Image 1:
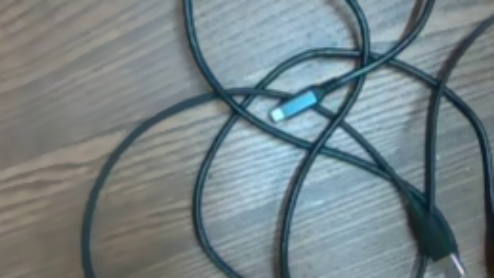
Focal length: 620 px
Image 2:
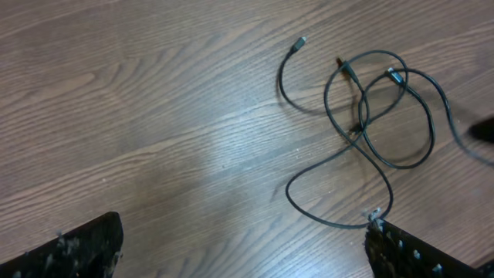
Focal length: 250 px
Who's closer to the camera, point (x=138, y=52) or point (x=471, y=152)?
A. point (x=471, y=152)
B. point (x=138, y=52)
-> B
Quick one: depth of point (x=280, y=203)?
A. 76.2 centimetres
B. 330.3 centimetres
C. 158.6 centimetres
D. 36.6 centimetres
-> D
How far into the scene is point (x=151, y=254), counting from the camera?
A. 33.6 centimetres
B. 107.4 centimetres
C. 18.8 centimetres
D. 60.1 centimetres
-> A
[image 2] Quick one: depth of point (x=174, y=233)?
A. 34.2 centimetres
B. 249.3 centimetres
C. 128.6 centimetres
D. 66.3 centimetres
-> A
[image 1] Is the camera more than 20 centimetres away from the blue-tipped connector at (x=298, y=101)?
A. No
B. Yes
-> B
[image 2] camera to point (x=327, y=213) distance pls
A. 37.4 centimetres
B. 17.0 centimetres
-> A
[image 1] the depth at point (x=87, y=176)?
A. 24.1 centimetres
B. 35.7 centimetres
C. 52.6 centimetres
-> B
